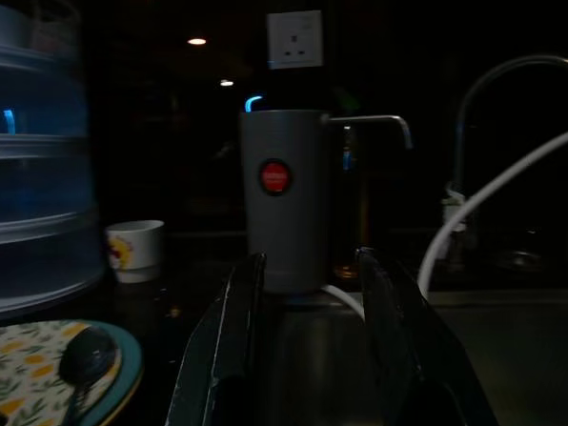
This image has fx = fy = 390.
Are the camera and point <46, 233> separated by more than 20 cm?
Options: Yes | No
Yes
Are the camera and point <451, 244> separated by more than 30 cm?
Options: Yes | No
Yes
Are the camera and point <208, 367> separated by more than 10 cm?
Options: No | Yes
No
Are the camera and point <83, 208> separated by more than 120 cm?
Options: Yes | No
No
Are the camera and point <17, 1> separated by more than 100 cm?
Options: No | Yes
No
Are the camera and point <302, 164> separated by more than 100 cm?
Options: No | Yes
No
